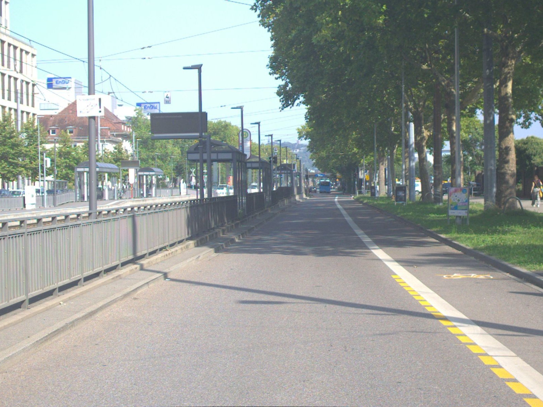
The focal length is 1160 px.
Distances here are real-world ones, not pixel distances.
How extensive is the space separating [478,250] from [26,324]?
16.0 meters

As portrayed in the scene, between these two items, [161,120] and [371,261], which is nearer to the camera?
[371,261]

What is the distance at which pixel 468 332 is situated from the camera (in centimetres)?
1294

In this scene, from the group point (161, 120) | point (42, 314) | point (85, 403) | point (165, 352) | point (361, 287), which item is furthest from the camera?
point (161, 120)

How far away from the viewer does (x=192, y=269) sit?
21.0 metres

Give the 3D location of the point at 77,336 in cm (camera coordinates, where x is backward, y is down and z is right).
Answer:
(-1159, 132, -194)

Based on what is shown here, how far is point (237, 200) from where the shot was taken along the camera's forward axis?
3877cm

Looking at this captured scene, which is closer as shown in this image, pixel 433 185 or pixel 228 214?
pixel 228 214

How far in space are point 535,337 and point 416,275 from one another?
7902mm

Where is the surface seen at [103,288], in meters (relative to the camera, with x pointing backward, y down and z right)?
(-15.71, 1.14, -2.28)

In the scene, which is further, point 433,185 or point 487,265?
point 433,185

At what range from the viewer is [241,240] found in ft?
108

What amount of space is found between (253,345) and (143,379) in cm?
228

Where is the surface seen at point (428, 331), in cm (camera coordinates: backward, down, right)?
(-1294, 142, 174)

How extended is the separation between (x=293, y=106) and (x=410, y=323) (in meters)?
42.0

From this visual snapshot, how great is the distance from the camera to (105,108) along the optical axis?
1690 centimetres

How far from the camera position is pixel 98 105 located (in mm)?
16853

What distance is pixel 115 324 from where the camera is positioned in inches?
516

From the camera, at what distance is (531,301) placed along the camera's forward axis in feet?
54.3

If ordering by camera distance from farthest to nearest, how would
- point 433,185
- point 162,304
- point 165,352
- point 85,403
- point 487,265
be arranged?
point 433,185, point 487,265, point 162,304, point 165,352, point 85,403

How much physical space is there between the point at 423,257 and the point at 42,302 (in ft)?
46.6

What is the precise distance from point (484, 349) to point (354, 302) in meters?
4.64

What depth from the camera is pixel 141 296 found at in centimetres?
1553
